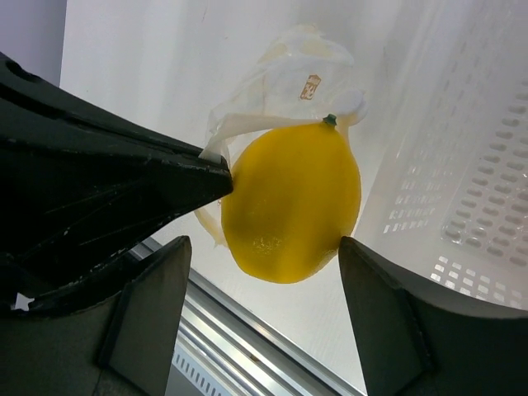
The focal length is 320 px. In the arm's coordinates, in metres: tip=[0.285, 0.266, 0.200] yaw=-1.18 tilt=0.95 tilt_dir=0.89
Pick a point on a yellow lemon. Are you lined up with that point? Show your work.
Yellow lemon: pixel (290, 208)
Where the gripper would land if it went straight down: (263, 243)
Gap right in the image ≈ 0.017 m
Gap up in the image ≈ 0.017 m
Image right, in the arm's axes = (cos(yaw), sin(yaw)) = (cos(-1.18), sin(-1.18)) = (0.381, -0.925)
Image up, in the arm's axes = (-sin(yaw), cos(yaw)) = (0.925, 0.381)
Move = gap right × image right + gap up × image up = 0.017 × (0.381, -0.925) + 0.017 × (0.925, 0.381) = (0.022, -0.009) m
New position = tip + move = (0.285, 0.266) + (0.022, -0.009) = (0.307, 0.257) m
Distance to move = √(0.022² + (-0.009)²) = 0.024 m
Lined up (within 0.02 m)? 0.024 ≥ 0.02, so no
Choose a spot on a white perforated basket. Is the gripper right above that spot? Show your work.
White perforated basket: pixel (444, 214)
Where the gripper would land if it went straight down: (263, 243)
Gap right in the image ≈ 0.056 m
Gap up in the image ≈ -0.003 m
Image right, in the arm's axes = (cos(yaw), sin(yaw)) = (cos(-1.18), sin(-1.18)) = (0.381, -0.925)
Image up, in the arm's axes = (-sin(yaw), cos(yaw)) = (0.925, 0.381)
Move = gap right × image right + gap up × image up = 0.056 × (0.381, -0.925) + (-0.003) × (0.925, 0.381) = (0.019, -0.053) m
New position = tip + move = (0.285, 0.266) + (0.019, -0.053) = (0.304, 0.213) m
Distance to move = √(0.019² + (-0.053)²) = 0.056 m
Lined up (within 0.02 m)? 0.056 ≥ 0.02, so no
